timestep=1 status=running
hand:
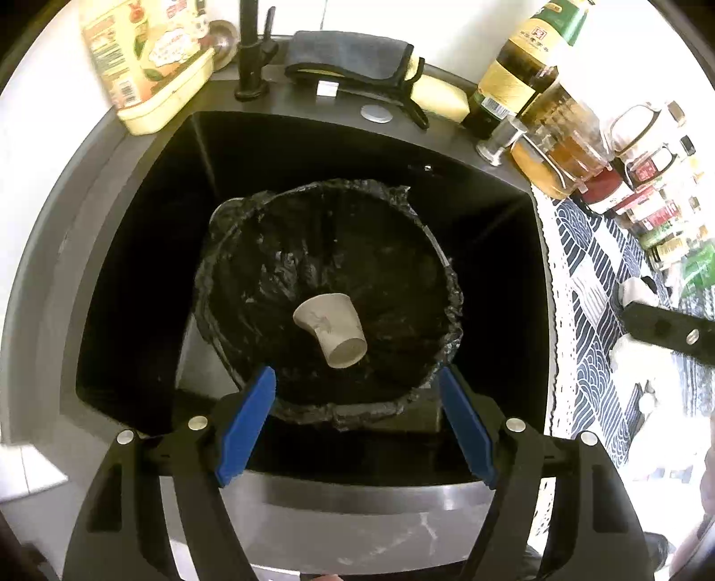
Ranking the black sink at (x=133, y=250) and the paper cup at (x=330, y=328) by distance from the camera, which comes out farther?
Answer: the paper cup
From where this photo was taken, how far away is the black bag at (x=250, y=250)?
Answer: 0.284 m
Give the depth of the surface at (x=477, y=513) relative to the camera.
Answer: 0.159 m
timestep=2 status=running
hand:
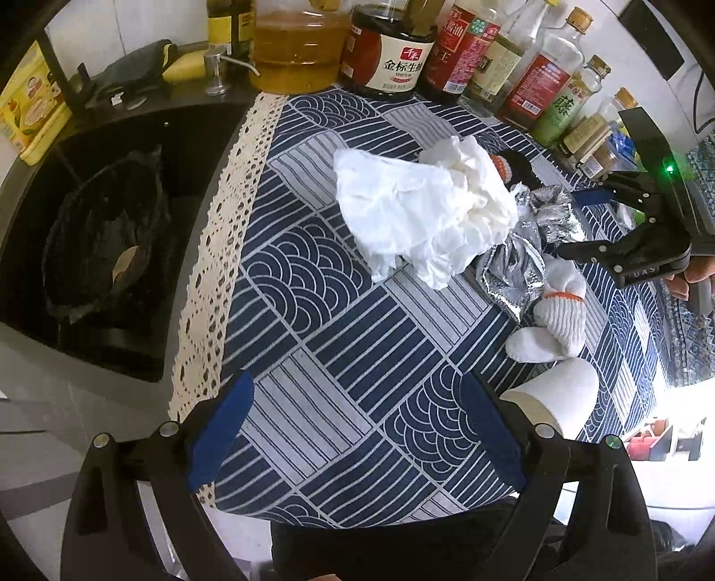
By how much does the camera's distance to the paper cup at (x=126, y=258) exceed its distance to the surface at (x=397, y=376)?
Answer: 0.114 m
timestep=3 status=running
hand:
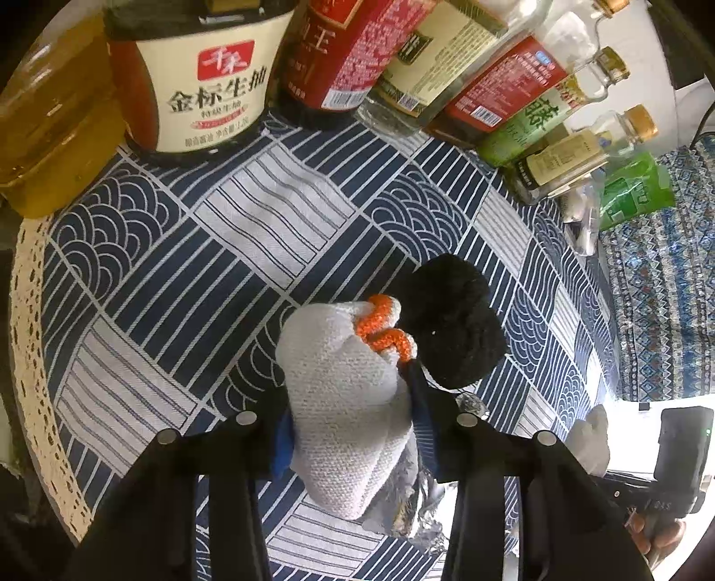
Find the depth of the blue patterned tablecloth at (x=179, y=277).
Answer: 0.122 m
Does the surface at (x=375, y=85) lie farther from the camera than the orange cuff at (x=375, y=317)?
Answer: yes
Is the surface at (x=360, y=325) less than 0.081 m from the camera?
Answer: no
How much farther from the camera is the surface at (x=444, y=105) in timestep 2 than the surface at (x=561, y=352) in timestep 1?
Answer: 0.085 m
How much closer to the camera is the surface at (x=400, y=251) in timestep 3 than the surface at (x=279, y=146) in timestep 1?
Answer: 0.082 m
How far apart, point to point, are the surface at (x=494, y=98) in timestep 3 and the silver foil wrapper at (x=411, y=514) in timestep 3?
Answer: 0.288 m
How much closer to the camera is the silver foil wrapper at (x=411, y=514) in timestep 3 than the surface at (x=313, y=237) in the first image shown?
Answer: 0.240 m
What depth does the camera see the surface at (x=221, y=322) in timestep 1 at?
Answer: 0.230 m
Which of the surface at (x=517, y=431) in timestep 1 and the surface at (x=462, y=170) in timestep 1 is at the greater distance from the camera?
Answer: the surface at (x=462, y=170) in timestep 1
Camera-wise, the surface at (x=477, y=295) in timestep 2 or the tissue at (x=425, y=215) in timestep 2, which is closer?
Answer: the tissue at (x=425, y=215) in timestep 2
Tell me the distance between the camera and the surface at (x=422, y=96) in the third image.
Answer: 0.149 m
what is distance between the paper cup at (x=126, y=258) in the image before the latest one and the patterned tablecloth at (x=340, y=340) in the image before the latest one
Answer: 0.368 m
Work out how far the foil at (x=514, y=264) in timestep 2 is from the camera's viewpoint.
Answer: 0.184 m
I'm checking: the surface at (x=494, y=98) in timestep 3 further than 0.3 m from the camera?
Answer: no
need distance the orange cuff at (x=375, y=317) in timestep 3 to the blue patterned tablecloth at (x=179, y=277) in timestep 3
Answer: 0.102 m
